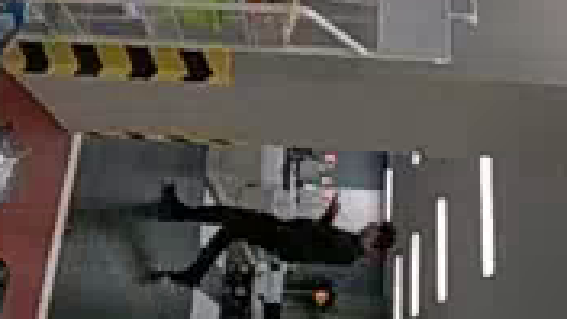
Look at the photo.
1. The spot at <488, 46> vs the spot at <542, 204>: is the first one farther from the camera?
No
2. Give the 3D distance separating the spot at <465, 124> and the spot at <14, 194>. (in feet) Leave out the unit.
5.8
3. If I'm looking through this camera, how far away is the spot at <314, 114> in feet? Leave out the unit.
8.8
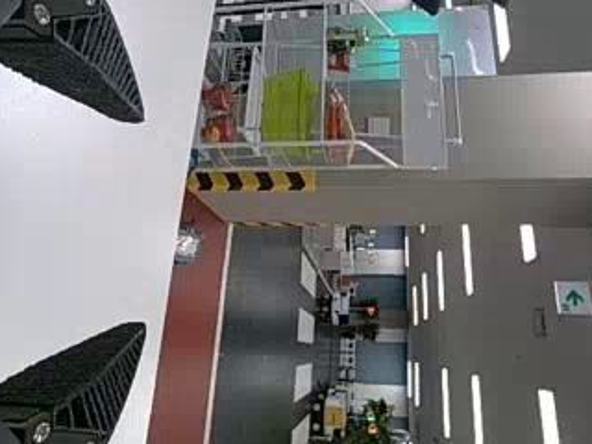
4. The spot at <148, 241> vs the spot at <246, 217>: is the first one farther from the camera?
No
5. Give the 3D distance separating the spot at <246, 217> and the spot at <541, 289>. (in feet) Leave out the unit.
9.2
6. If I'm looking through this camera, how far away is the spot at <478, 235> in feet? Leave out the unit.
19.0
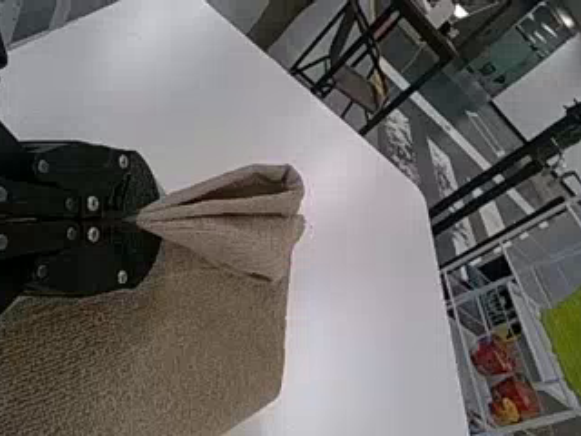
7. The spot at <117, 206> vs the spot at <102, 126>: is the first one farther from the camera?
No
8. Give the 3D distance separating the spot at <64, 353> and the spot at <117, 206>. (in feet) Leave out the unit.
0.3
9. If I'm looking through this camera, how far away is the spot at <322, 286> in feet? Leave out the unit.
1.4
